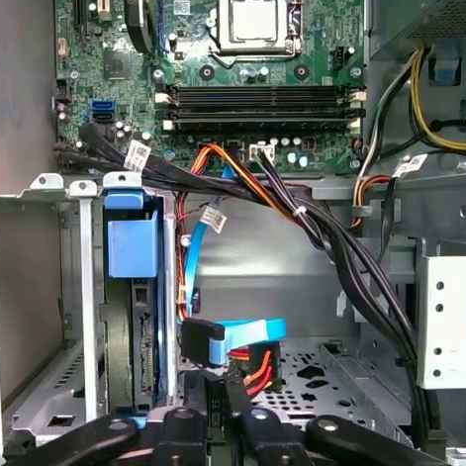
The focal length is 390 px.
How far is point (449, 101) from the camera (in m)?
0.32
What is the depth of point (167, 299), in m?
0.19
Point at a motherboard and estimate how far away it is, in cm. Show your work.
Position in the image: (176, 70)
Edges: (57, 83), (362, 83)
Size in pixels = 362 − 57 = 305 px
True size ≈ 24.0 cm
Distance = focal length × true size ÷ size in pixels = 390 × 24.0 ÷ 305 = 30.7 cm
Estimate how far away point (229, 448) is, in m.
0.12
